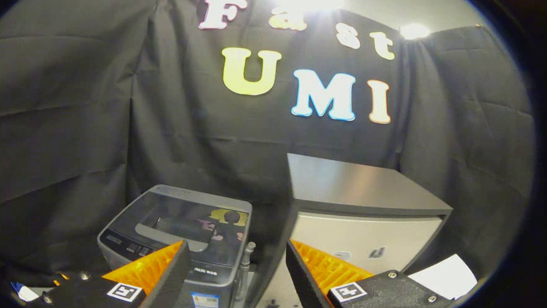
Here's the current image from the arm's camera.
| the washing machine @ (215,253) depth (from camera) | 0.419 metres |
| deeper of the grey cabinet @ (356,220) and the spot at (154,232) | the spot at (154,232) |
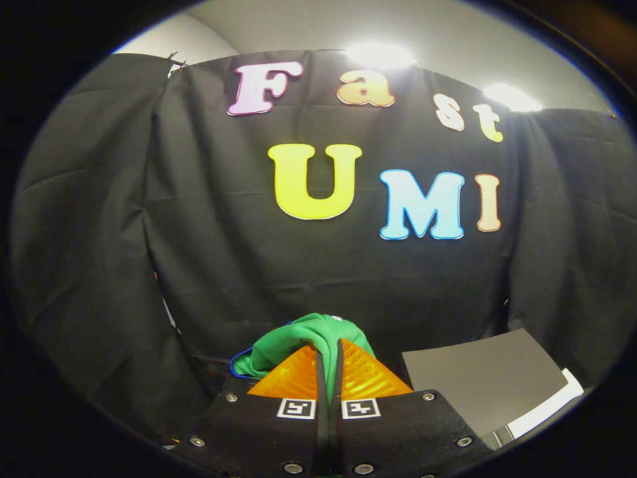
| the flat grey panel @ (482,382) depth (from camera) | 0.248 metres |
